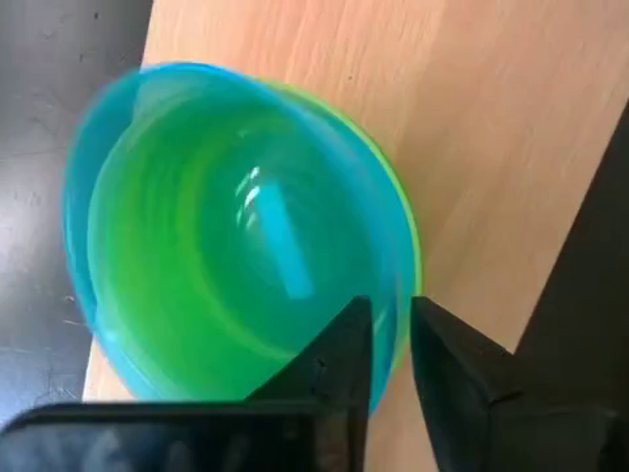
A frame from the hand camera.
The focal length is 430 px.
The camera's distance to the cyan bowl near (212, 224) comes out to 167 mm.
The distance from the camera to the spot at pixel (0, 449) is 38 mm.
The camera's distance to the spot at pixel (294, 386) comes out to 62 mm.
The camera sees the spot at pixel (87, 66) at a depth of 264 mm.
